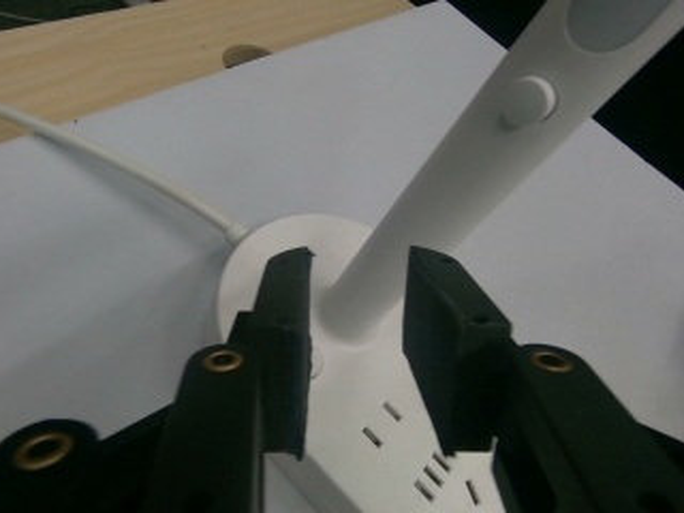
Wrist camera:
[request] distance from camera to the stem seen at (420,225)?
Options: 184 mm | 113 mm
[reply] 113 mm
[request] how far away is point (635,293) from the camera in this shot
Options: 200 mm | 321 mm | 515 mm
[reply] 321 mm
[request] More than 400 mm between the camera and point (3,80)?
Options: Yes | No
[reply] No
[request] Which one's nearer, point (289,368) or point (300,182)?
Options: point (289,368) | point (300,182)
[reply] point (289,368)
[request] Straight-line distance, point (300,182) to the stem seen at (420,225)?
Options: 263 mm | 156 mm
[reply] 156 mm
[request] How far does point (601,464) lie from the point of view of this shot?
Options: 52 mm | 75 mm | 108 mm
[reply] 52 mm
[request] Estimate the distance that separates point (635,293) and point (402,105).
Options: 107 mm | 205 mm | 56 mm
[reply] 205 mm
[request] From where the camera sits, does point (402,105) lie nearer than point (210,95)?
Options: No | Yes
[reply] No
